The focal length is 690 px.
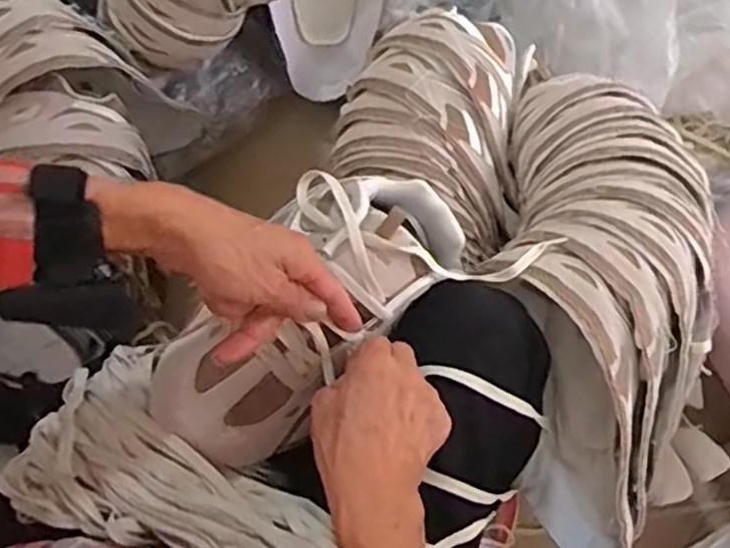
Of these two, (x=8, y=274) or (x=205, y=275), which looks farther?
(x=205, y=275)

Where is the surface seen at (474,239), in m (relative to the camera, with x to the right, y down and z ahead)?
(0.096, -0.030, 0.601)

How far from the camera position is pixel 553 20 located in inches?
30.65

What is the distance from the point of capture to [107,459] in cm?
45.2

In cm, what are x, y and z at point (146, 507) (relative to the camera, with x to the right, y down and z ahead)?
(-13.4, 14.4, 43.6)

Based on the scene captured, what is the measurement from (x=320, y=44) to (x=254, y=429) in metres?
0.618

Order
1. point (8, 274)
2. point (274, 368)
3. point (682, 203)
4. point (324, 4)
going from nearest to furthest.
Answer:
point (8, 274) < point (274, 368) < point (682, 203) < point (324, 4)

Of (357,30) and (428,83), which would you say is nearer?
(428,83)

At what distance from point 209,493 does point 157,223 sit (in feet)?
0.576

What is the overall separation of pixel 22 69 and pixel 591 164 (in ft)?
1.826

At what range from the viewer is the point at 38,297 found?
402 mm

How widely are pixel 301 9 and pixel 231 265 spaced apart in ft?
2.017

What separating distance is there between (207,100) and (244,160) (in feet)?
0.336

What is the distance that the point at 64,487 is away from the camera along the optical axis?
1.471 ft

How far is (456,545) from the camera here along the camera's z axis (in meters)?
0.438

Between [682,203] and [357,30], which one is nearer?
[682,203]

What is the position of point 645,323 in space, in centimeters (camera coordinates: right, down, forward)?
(19.5, 3.4, 47.1)

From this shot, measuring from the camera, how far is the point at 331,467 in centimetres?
38.1

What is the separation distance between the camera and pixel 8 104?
0.727 m

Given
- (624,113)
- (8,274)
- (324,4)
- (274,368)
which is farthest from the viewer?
(324,4)

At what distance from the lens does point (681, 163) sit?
592 millimetres

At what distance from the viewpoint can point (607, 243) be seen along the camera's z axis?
1.671 ft

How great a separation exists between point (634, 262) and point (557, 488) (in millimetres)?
199
